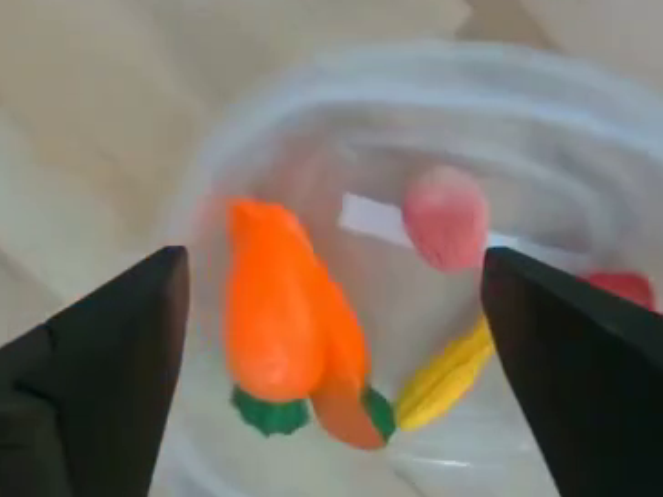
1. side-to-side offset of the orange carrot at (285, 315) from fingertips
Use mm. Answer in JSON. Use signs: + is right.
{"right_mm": -14}
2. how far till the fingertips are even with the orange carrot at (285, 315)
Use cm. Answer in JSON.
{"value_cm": 4.4}
